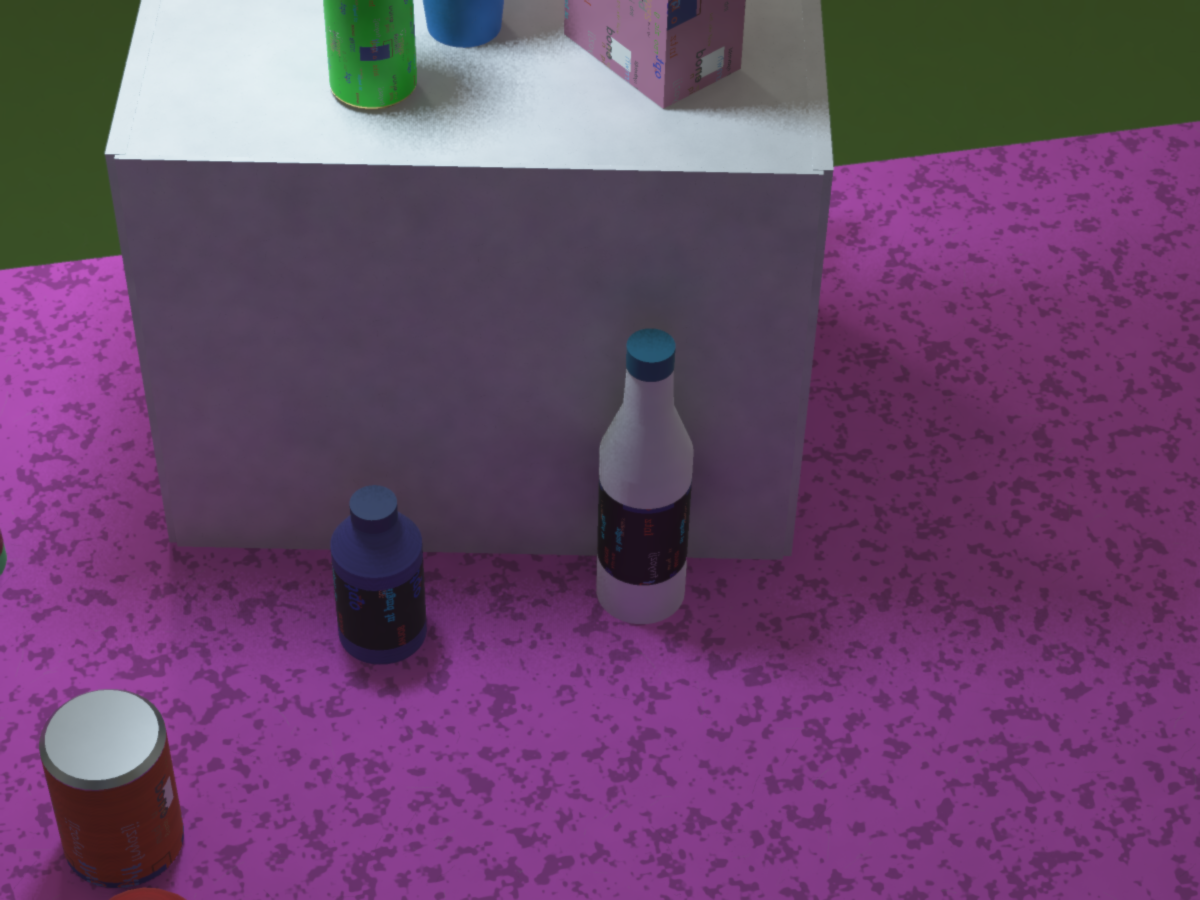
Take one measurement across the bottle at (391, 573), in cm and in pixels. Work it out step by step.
Actual size ≈ 5.7 cm
Endpoints: (333, 578), (423, 571)
Size in the image = √((423 − 333)² + (578 − 571)²) = 90 px
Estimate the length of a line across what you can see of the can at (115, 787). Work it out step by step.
Actual size ≈ 7.2 cm
Endpoints: (52, 802), (174, 775)
Size in the image = √((174 − 52)² + (802 − 775)²) = 125 px
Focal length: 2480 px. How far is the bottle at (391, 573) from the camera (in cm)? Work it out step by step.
Distance from the camera = focal length × actual size ÷ size in the image = 2480 × 5.7 ÷ 90 = 157.1 cm
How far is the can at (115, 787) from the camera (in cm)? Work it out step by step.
Distance from the camera = focal length × actual size ÷ size in the image = 2480 × 7.2 ÷ 125 = 142.8 cm
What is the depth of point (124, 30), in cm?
345.4
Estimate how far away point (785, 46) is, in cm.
153.9
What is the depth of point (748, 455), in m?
1.629
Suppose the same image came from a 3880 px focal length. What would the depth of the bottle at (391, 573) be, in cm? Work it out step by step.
Distance from the camera = focal length × actual size ÷ size in the image = 3880 × 5.7 ÷ 90 = 245.7 cm
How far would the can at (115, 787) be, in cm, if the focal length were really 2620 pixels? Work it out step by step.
Distance from the camera = focal length × actual size ÷ size in the image = 2620 × 7.2 ÷ 125 = 150.9 cm
